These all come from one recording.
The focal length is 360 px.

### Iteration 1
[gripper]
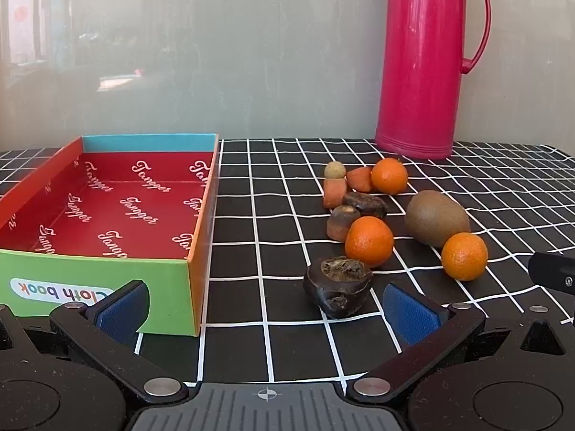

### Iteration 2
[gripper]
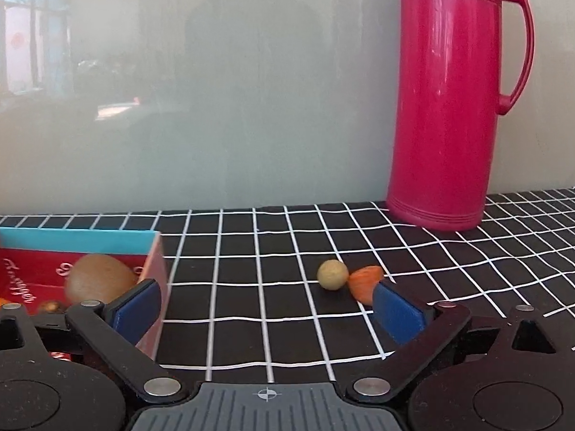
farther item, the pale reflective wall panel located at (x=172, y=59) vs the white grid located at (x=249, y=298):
the pale reflective wall panel
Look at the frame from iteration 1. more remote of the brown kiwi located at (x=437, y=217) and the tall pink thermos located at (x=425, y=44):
the tall pink thermos
